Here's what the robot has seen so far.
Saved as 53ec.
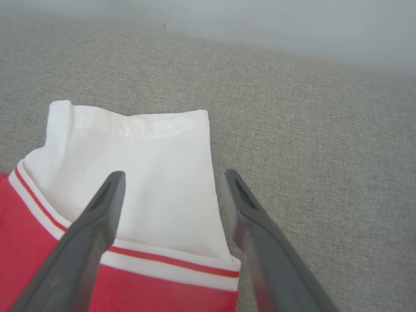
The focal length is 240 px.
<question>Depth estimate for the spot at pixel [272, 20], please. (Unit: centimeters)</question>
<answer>36.5</answer>
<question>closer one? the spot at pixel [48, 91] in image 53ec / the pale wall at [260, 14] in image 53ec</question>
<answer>spot at pixel [48, 91] in image 53ec</answer>
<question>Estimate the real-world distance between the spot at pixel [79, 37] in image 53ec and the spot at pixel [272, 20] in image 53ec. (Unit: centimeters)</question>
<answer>26.1</answer>
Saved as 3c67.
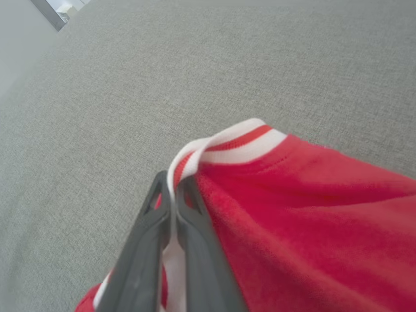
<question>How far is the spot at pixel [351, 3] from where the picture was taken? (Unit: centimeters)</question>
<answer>24.6</answer>
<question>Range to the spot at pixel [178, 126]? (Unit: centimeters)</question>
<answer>21.3</answer>
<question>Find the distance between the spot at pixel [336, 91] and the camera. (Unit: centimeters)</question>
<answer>19.1</answer>
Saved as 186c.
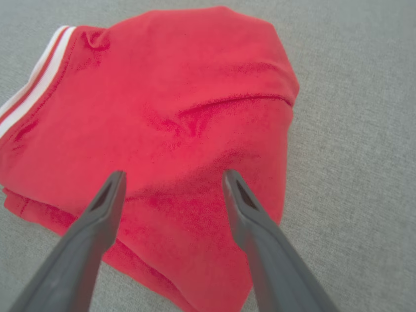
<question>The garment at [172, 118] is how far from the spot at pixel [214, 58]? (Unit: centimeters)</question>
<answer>4.2</answer>
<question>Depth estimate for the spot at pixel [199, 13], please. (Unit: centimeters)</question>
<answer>14.0</answer>
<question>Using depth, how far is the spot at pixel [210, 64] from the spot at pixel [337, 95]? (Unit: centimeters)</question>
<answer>12.4</answer>
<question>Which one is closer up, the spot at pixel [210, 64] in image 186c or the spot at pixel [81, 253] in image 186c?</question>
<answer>spot at pixel [81, 253] in image 186c</answer>
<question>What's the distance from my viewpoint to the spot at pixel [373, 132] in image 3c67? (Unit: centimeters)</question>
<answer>16.9</answer>
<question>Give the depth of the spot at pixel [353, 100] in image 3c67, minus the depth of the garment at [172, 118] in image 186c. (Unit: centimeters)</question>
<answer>3.3</answer>
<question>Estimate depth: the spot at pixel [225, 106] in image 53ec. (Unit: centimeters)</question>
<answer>21.2</answer>
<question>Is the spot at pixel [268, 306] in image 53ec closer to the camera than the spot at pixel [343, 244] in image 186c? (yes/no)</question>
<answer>yes</answer>
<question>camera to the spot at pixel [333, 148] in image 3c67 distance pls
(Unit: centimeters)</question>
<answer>16.9</answer>
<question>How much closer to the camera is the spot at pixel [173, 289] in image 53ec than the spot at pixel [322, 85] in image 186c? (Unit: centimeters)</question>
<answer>8.4</answer>
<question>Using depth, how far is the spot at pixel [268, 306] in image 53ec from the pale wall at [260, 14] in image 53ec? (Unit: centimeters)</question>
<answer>38.4</answer>
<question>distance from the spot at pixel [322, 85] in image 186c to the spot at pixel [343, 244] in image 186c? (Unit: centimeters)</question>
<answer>12.5</answer>
